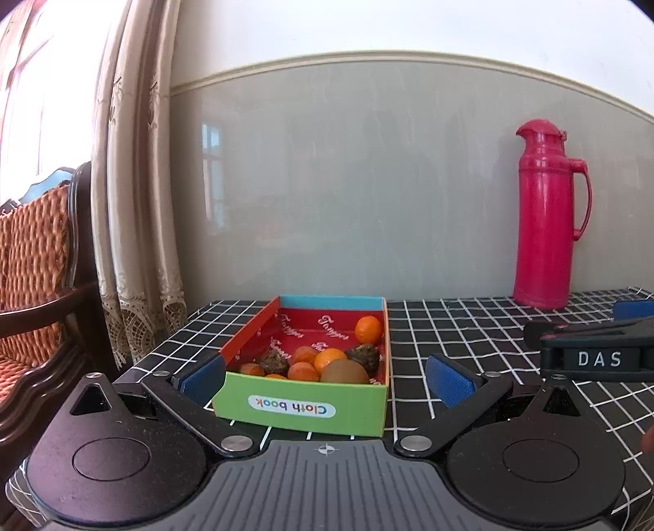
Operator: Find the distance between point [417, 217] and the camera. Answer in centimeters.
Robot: 60.2 centimeters
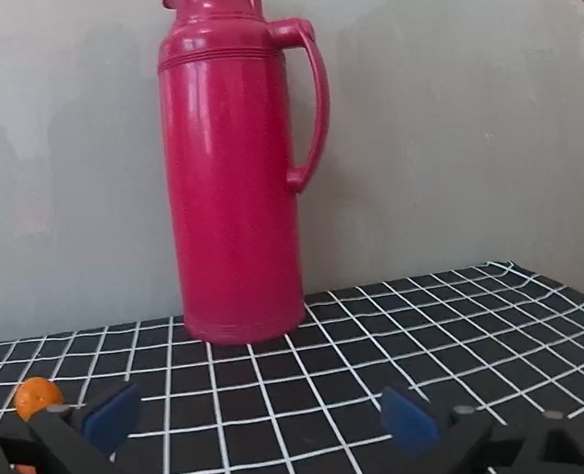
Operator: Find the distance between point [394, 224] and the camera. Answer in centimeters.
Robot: 53.7 centimeters
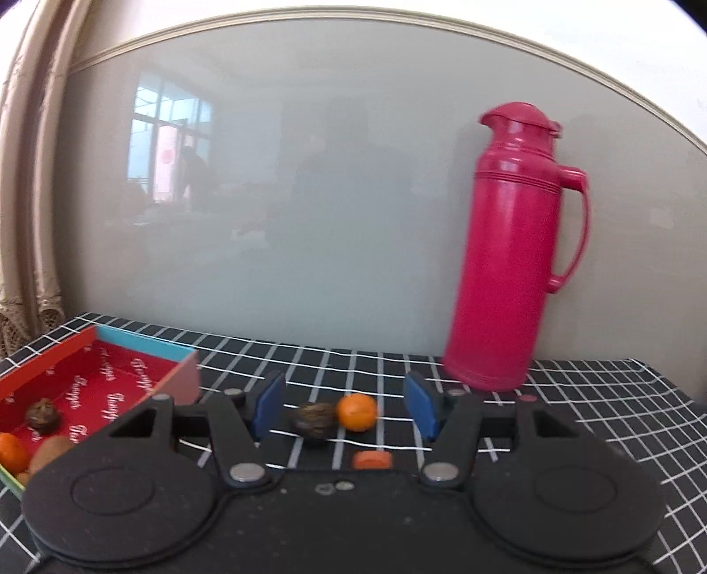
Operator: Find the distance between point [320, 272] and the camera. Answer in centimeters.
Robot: 49.0 centimeters
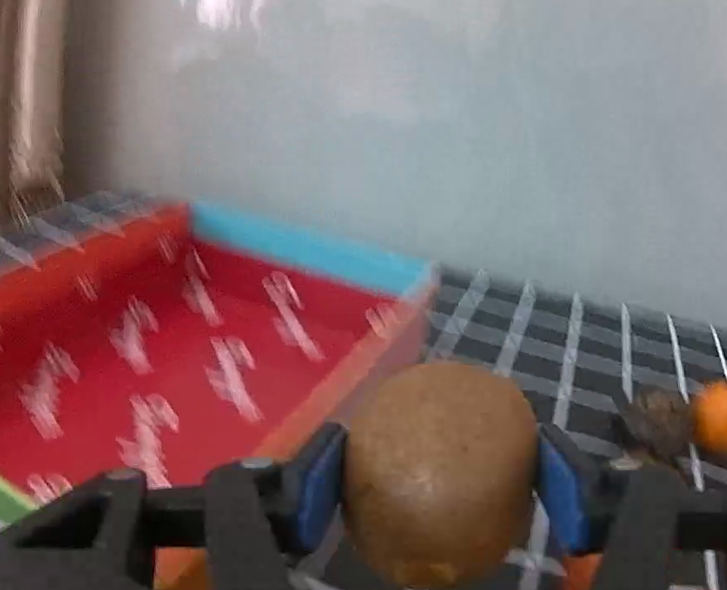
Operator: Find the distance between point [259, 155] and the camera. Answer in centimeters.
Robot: 56.2 centimeters
